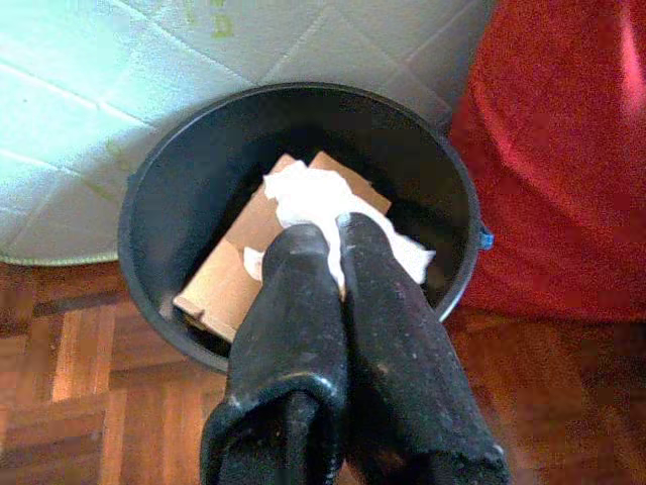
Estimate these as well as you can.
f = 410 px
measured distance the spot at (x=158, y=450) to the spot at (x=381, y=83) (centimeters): 52.0
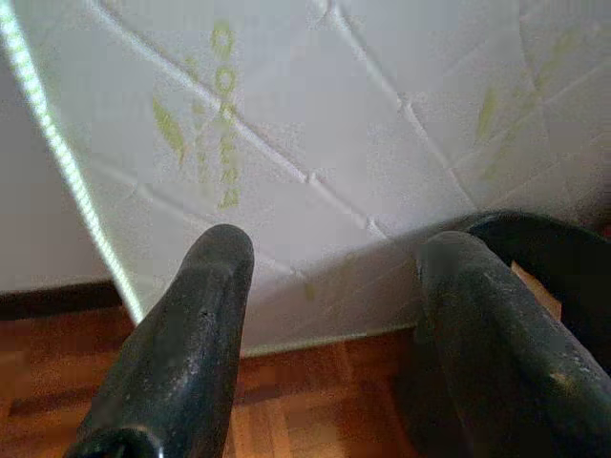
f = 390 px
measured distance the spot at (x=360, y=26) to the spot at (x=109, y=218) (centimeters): 25.3
